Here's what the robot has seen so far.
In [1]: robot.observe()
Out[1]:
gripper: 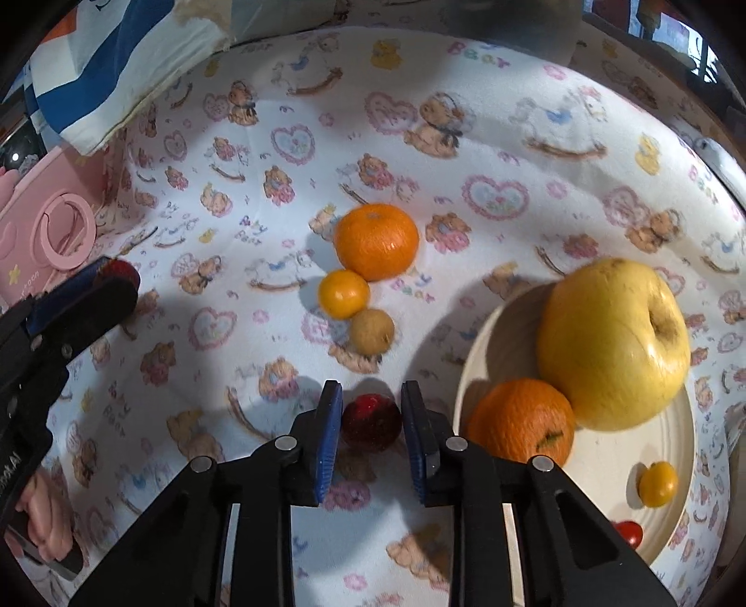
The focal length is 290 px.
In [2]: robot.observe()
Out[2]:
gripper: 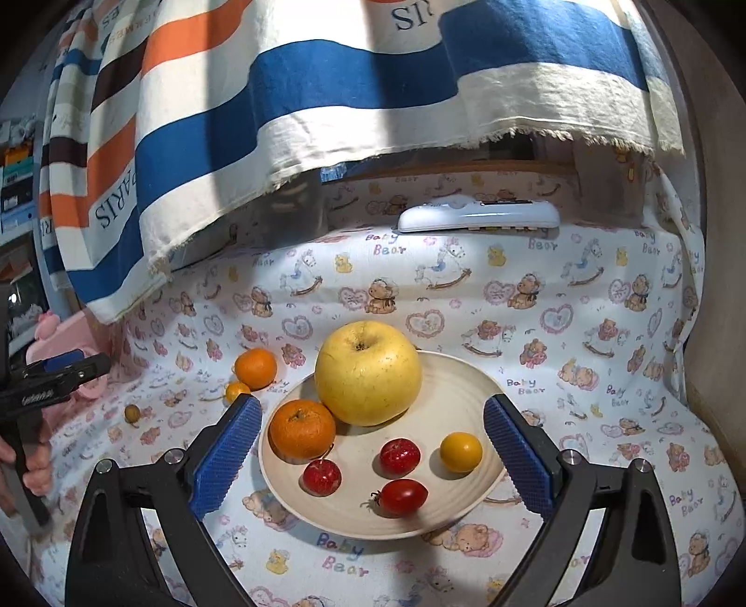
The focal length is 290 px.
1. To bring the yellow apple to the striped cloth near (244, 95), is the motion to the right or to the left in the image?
Left.
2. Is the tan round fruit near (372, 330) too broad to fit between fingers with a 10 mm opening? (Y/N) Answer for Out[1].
Y.
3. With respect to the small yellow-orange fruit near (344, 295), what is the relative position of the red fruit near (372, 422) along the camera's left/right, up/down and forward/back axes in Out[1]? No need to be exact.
15 mm right, then 55 mm down, then 33 mm back.
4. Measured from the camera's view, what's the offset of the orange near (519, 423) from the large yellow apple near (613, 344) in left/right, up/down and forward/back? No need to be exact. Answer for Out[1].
39 mm left, then 29 mm down, then 9 mm forward.
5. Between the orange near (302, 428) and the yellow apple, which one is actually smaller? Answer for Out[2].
The orange.
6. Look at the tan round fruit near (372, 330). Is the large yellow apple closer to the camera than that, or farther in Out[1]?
Closer.
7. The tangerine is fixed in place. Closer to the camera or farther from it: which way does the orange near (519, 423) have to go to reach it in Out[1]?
Farther.
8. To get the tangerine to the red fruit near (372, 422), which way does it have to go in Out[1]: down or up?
Down.
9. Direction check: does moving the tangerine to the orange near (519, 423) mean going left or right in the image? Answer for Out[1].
Right.
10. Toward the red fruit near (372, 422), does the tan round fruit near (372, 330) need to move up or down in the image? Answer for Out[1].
Down.
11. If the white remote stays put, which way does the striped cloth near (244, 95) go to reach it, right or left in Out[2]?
Right.
